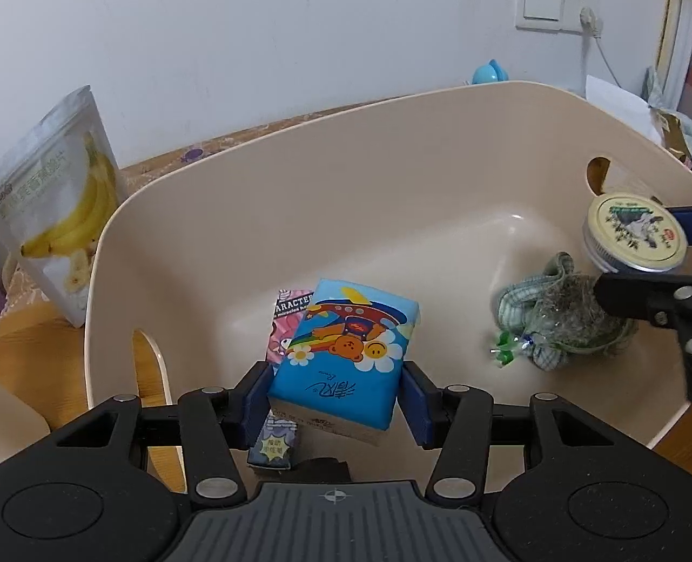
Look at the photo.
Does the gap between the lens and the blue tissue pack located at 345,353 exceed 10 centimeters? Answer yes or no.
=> Yes
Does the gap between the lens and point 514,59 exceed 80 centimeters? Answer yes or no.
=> No
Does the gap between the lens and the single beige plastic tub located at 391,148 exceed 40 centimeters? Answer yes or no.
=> No
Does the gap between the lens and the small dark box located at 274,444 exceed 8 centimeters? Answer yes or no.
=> Yes
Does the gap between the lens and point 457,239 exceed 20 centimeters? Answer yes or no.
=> Yes
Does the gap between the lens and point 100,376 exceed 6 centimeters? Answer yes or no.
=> Yes
